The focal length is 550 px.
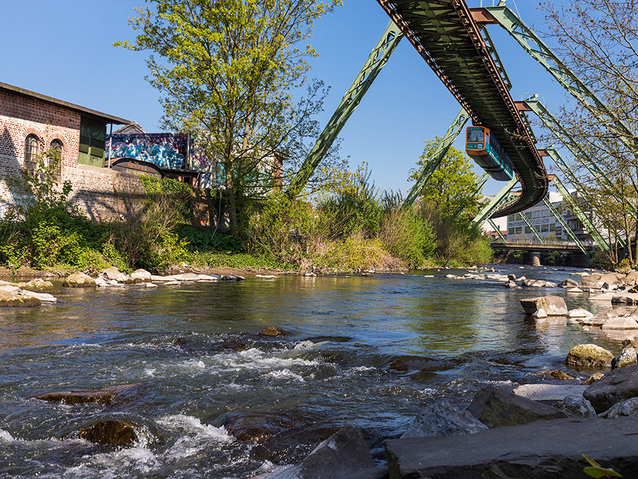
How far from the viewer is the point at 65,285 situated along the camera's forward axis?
13.1m

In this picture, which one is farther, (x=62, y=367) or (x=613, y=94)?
(x=613, y=94)

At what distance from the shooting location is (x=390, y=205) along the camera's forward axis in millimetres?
30002

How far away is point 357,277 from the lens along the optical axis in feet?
70.6

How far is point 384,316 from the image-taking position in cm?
1016

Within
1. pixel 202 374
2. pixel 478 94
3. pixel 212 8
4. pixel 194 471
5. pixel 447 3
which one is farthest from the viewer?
pixel 478 94

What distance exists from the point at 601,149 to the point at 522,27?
55.8 ft

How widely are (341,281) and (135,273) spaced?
6874mm

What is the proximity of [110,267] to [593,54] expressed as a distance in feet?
45.3

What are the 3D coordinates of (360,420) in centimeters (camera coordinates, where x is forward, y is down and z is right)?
(395, 129, 30)

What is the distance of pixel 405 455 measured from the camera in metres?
2.14

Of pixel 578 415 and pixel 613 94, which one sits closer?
pixel 578 415

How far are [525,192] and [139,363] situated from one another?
162 ft

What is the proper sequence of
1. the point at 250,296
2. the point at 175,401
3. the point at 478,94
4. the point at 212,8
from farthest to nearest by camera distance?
the point at 478,94 → the point at 212,8 → the point at 250,296 → the point at 175,401

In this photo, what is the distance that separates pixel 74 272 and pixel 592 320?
12.0 meters

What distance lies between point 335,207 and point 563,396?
68.1ft

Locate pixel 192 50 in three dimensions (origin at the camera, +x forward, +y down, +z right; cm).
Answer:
(2059, -697, -466)

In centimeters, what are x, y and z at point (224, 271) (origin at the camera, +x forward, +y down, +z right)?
(2005, 114, -338)

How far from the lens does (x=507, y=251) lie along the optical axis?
63672 mm

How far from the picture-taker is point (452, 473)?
1974mm

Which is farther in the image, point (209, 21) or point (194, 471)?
point (209, 21)

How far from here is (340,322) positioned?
30.1 ft

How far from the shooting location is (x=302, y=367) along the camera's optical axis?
18.4 feet
